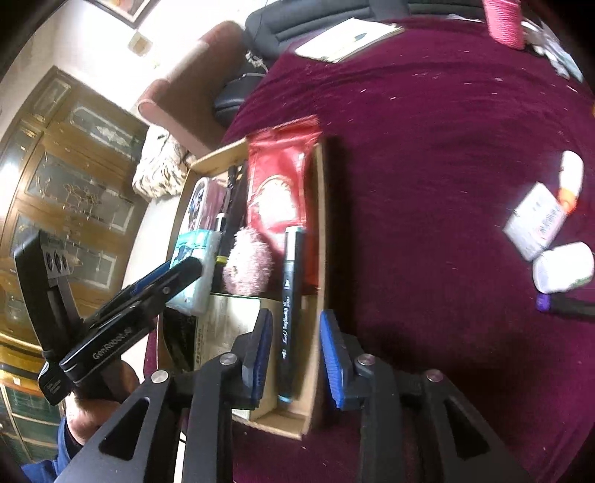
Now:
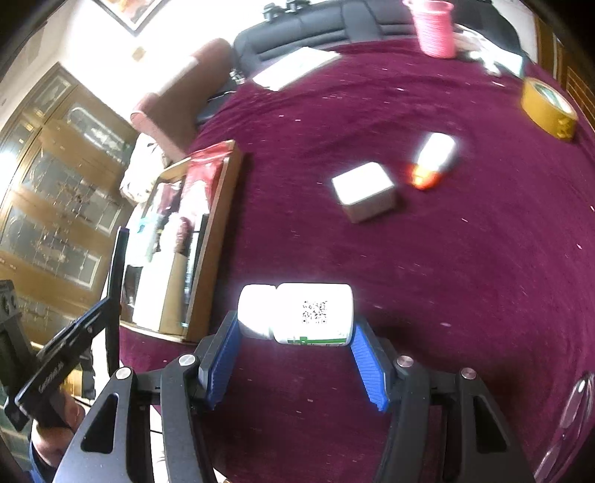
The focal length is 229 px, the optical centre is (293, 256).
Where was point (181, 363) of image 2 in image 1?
on the gripper
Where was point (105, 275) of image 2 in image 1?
[123, 274]
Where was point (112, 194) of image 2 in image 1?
[124, 191]
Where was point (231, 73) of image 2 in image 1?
[247, 55]
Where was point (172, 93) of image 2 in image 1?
[184, 78]
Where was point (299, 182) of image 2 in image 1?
[437, 187]
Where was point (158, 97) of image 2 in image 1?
[169, 83]
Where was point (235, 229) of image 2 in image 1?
[348, 253]
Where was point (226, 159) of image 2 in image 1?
[317, 142]
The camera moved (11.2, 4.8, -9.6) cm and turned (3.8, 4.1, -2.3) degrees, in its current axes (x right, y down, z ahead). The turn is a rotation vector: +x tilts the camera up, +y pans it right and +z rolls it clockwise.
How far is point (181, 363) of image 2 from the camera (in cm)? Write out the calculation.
Same point in image 1: it moves with the camera, so can't triangulate
Estimated depth ≈ 7.6 cm
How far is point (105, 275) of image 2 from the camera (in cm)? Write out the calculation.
Same point in image 1: (123, 274)
Lens distortion: too large to triangulate
Estimated depth ≈ 228.4 cm
